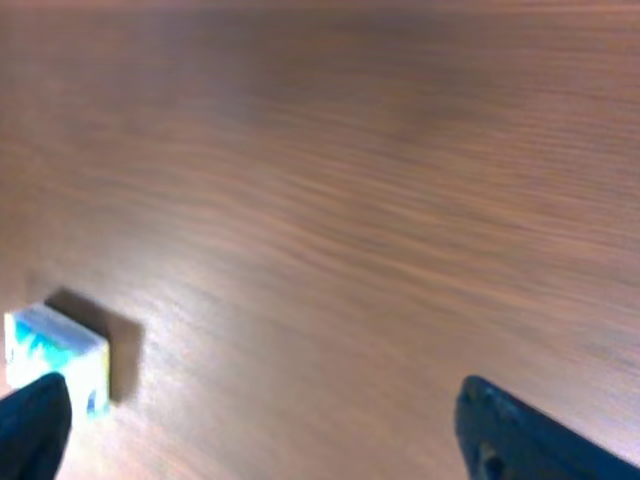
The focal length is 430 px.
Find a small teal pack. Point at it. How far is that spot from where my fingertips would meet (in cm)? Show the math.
Where the fingertips would meet: at (260, 397), depth ~ 9.5 cm
Small teal pack: at (50, 346), depth ~ 25.6 cm
Forward = object depth - fingertip depth = 25.6 - 9.5 = 16.1 cm
Right of the fingertips ~ -12.5 cm
Down from the fingertips ~ 2.9 cm
Total distance = sqrt(forward**2 + right**2 + down**2) = sqrt(16.1**2 + (-12.5)**2 + 2.9**2) = 20.6 cm
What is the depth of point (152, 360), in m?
0.257
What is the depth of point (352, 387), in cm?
19.2
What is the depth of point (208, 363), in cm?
23.4
